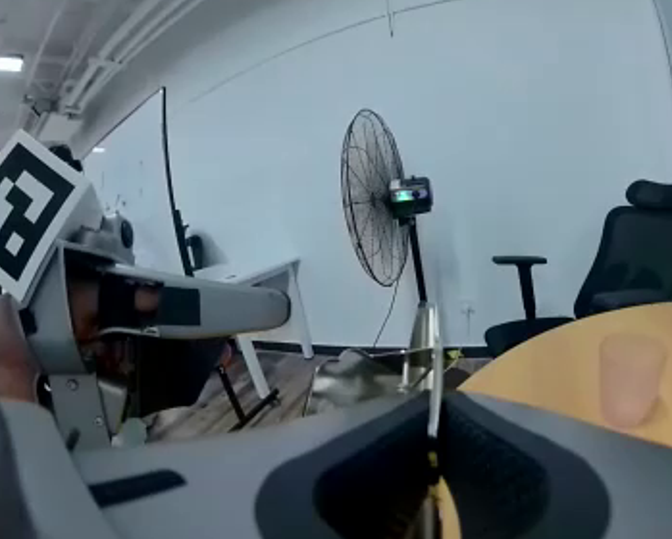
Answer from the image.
Q: From the camera's point of view, which is nearer: the spot at (466, 289) or the spot at (482, 149)? Answer in a sentence.
A: Looking at the spot at (466, 289) and the spot at (482, 149), what sits nearer the lens is the spot at (482, 149).
Q: Depth to the spot at (397, 322), please. In feet, please. Round it. Answer in a sentence.
A: The spot at (397, 322) has a depth from the camera of 6 ft.
Q: What's the distance from my viewpoint to the spot at (470, 224) in feet? Round it. Answer in a sentence.
A: The distance from the camera to the spot at (470, 224) is 5 ft.
